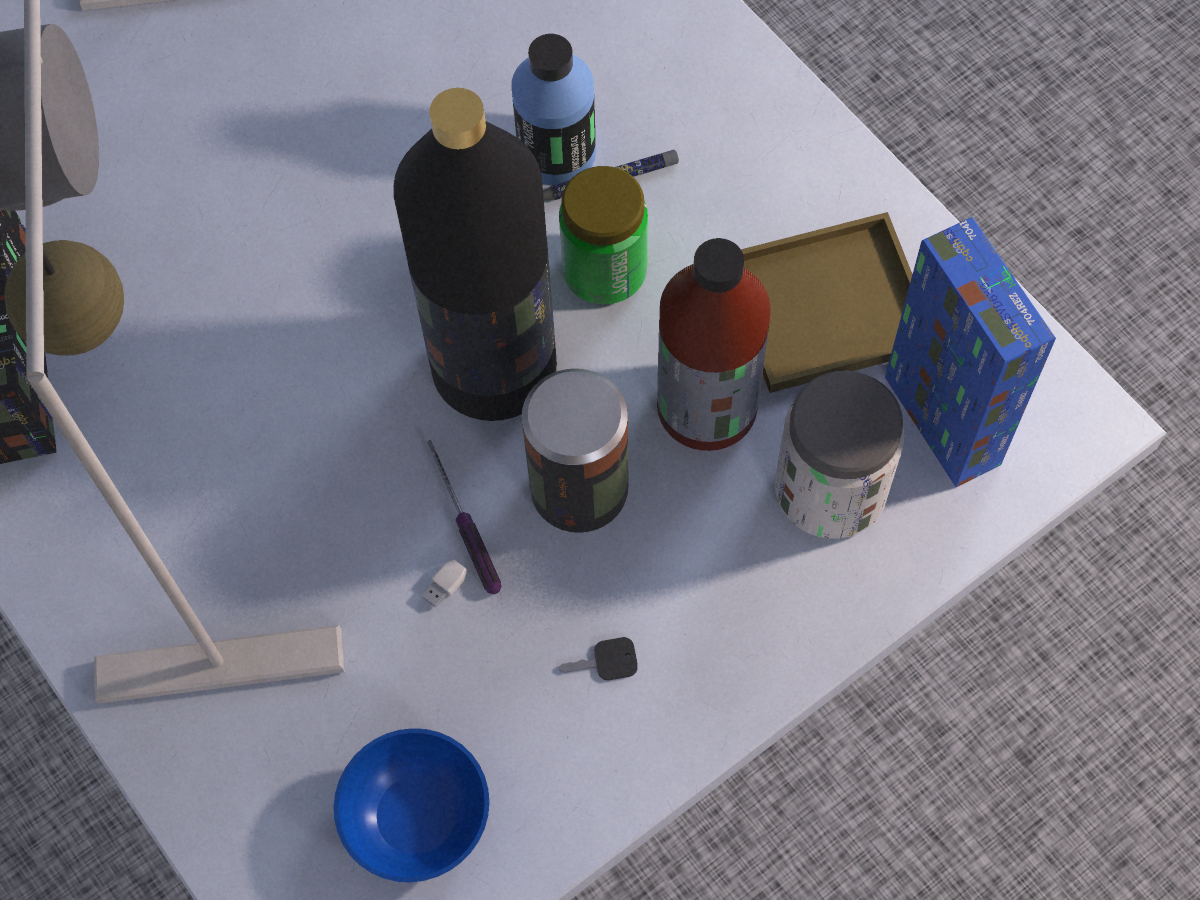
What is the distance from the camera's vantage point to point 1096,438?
1.32 meters

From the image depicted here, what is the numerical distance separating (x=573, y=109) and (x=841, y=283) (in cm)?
22.5

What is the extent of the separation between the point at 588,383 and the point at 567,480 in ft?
0.20

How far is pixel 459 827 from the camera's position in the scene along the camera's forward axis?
3.965 feet

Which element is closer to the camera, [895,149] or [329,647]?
[329,647]

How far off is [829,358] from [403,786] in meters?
0.41

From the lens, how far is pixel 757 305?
118.8 cm

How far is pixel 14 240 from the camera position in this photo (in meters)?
1.33

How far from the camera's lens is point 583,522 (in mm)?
1274

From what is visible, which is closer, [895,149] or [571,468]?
[571,468]

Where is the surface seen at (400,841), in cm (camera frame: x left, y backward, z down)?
(12.5, -120.8, 24.5)

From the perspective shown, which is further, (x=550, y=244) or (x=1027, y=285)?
(x=1027, y=285)

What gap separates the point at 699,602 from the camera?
4.180ft

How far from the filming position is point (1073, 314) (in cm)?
236.2

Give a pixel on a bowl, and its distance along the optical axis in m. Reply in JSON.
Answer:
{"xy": [411, 805], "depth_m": 1.217}

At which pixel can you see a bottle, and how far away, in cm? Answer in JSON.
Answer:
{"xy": [711, 348], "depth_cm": 118.7}

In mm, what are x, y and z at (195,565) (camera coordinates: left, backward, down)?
(270, -1290, 77)

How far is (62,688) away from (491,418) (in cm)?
33.5

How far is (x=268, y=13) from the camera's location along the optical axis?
1474mm
